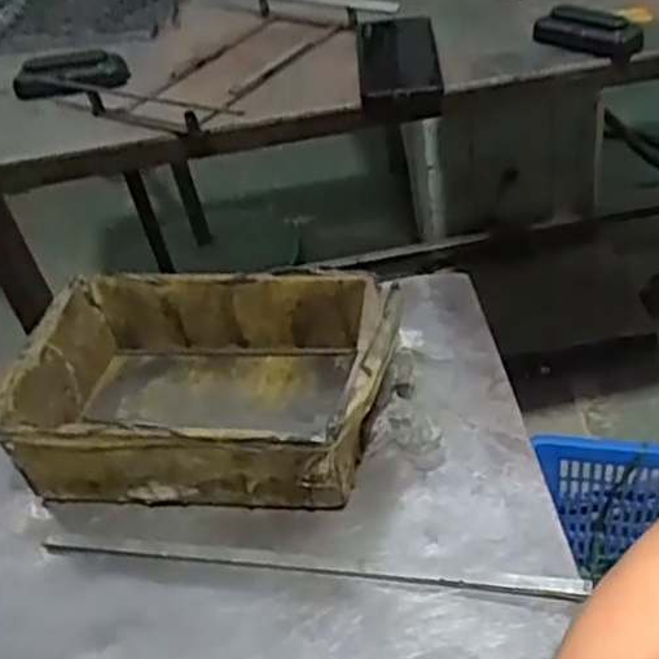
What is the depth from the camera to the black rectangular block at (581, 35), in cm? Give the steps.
Edges: (535, 21), (643, 45)
True span across the line of sight ~ 10.2 cm
Span in the image = sqrt((643 - 535)**2 + (45 - 21)**2) = 111 px
Focal length ~ 850 px
Depth = focal length * true span / span in the image = 850 * 10.2 / 111 = 78.1 cm
